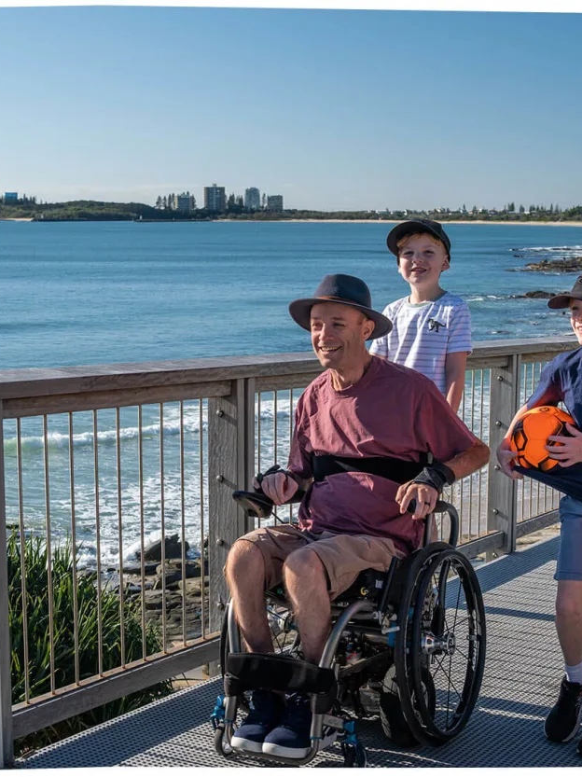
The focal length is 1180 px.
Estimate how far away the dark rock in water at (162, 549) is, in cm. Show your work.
Edges: (143, 552), (187, 544)
Actual span ≈ 36.6 cm
Span in the image = √((187 - 143)² + (552 - 544)²) = 45 px
Distance = focal length × actual span / span in the image = 1180 × 36.6 / 45 = 959.7 cm
